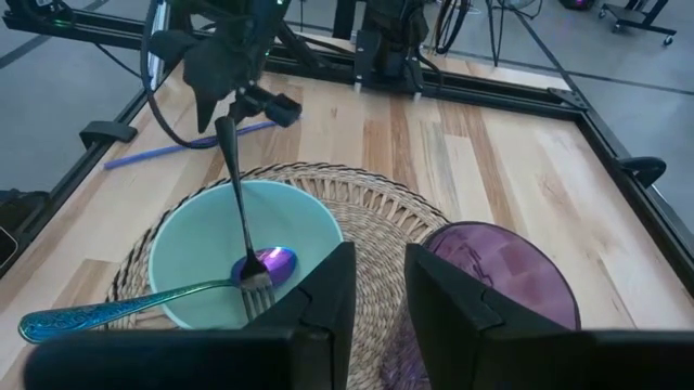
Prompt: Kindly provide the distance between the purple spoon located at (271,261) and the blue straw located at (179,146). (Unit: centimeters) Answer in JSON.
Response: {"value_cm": 24}

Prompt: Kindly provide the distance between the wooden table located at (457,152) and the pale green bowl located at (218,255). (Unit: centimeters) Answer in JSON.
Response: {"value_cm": 39}

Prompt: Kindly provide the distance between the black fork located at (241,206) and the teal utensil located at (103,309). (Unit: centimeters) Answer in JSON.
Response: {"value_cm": 13}

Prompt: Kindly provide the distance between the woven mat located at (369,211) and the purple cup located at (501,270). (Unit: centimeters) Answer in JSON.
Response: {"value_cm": 22}

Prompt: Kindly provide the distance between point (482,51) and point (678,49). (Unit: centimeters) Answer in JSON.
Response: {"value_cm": 258}

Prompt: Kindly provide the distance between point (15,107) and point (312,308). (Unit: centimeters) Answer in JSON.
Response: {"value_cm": 212}

